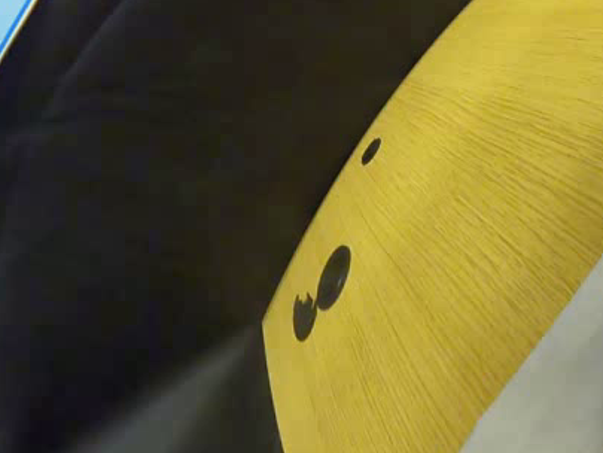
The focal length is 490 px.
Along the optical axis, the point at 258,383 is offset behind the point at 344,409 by 26.6 cm.
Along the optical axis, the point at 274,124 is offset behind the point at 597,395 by 30.8 cm.
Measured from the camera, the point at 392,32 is 40.1 cm away.
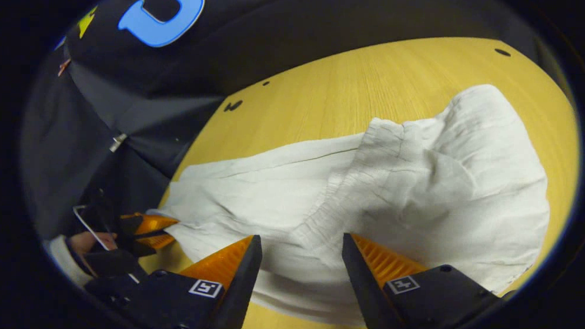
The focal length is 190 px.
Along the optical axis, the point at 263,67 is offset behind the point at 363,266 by 41.7 cm.
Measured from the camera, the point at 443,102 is 19.4 cm away.
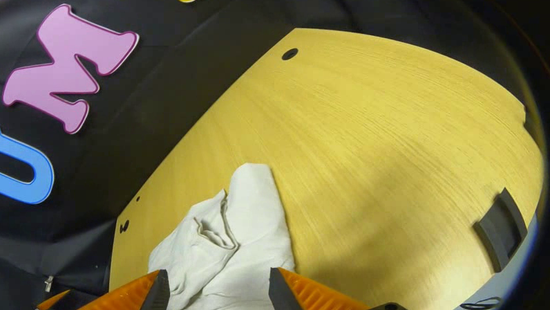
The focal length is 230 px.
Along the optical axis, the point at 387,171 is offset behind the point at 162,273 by 13.1 cm.
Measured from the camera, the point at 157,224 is 49.1 cm away.
